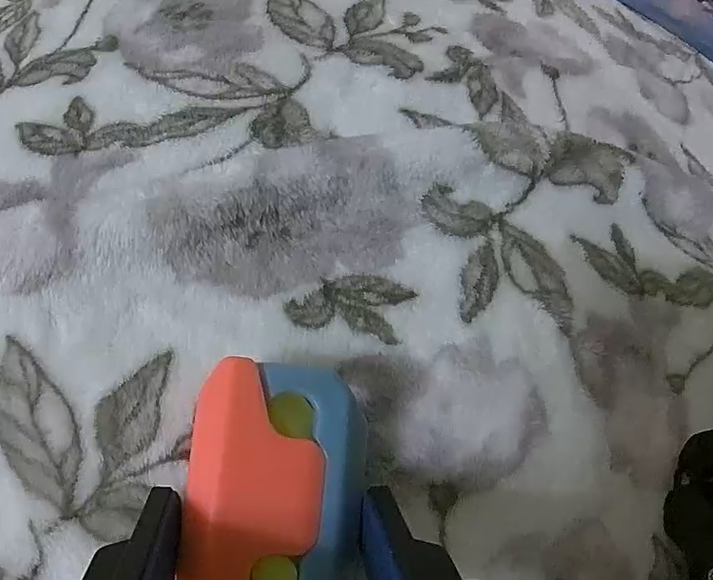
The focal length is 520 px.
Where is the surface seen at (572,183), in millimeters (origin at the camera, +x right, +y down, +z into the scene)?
(83, -42, 182)

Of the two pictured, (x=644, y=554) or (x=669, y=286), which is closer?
(x=644, y=554)

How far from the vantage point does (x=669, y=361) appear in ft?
0.543

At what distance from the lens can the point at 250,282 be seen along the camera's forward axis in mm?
145

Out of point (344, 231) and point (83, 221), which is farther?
point (344, 231)

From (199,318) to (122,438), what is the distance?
4.0cm

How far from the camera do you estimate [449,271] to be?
6.28 inches

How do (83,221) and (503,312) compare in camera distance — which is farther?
(503,312)

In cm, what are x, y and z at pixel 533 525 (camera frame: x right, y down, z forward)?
(5.4, 6.6, 13.4)

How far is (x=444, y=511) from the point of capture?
130 millimetres

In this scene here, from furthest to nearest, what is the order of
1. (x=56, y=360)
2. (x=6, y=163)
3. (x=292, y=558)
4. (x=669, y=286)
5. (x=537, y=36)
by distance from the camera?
(x=537, y=36), (x=669, y=286), (x=6, y=163), (x=56, y=360), (x=292, y=558)

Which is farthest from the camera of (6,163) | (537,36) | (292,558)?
(537,36)

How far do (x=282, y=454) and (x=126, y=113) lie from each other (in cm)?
13.2

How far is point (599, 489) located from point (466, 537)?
49 mm

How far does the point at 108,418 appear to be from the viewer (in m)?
0.122

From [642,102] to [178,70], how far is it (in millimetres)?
218

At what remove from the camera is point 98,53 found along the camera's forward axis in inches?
6.87

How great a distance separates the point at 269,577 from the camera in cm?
9.5

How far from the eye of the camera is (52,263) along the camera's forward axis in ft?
0.423

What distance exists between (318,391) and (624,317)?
0.390 ft

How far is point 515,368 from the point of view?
151 mm

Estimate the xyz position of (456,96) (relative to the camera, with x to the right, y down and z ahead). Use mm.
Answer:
(41, -77, 192)

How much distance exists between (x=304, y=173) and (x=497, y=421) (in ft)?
0.300
